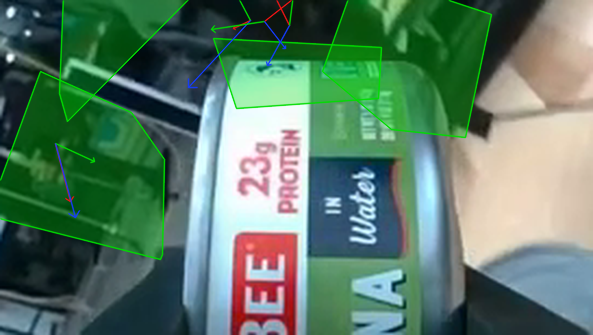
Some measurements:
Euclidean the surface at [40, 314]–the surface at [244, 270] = 468.7 cm
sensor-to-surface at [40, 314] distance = 437.5 cm
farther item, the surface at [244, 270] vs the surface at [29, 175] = the surface at [29, 175]
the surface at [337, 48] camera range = 35.4 cm
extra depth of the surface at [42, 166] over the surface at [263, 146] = 409.4 cm
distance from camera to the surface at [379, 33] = 36.7 cm
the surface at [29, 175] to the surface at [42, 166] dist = 12.9 cm
